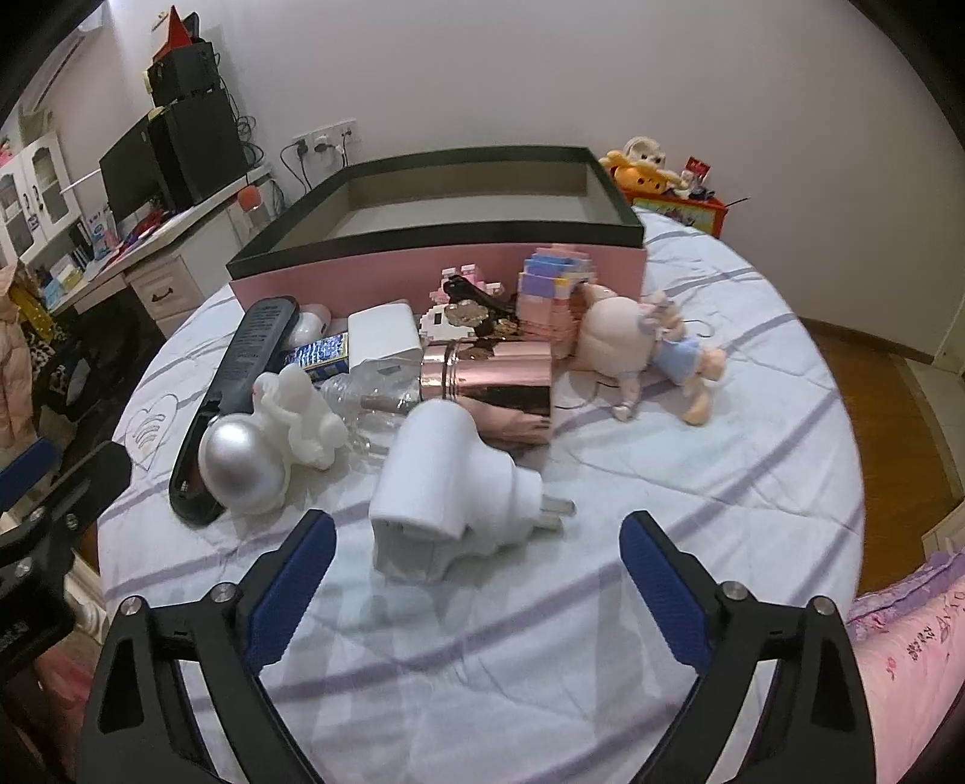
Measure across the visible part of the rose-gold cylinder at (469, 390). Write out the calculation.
Real span ≈ 5.1 cm
Edge pixels: (421, 389), (551, 392)
Span in pixels = √((551 - 421)² + (392 - 389)²) = 130 px
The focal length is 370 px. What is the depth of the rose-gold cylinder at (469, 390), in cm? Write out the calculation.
Depth = focal length · real span / span in pixels = 370 · 5.1 / 130 = 14.5 cm
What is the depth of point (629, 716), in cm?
8.5
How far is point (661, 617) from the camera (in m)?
0.077
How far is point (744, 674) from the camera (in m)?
0.041
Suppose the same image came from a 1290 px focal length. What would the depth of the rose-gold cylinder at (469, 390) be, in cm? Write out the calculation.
Depth = focal length · real span / span in pixels = 1290 · 5.1 / 130 = 50.6 cm
